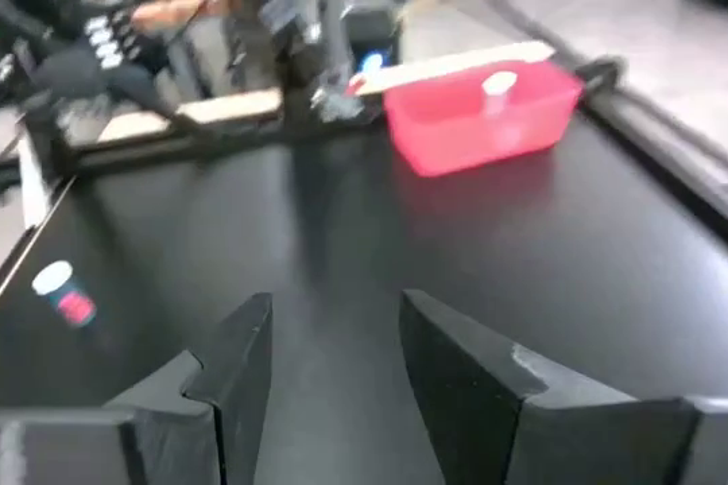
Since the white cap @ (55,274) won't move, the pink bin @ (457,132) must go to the left in the image to meet it.
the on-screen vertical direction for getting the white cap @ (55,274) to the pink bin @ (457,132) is up
